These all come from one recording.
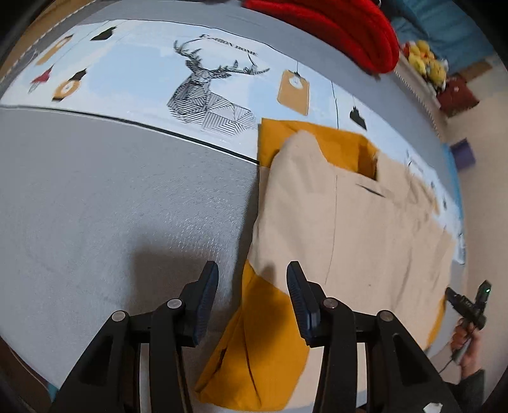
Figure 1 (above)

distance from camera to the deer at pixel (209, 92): 23 cm
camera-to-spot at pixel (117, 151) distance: 17 cm
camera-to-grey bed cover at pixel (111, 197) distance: 16 cm
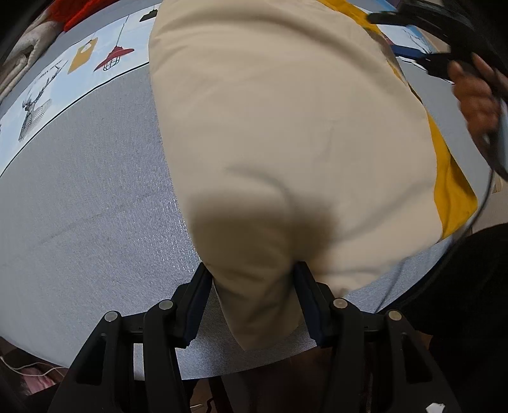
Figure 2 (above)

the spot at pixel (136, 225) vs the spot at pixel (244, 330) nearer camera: The spot at pixel (244, 330)
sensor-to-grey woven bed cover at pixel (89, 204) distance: 14 cm
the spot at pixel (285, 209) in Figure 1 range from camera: 18 cm
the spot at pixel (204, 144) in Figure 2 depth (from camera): 11 cm
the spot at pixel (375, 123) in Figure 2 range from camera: 13 cm
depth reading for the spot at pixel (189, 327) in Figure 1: 7 cm
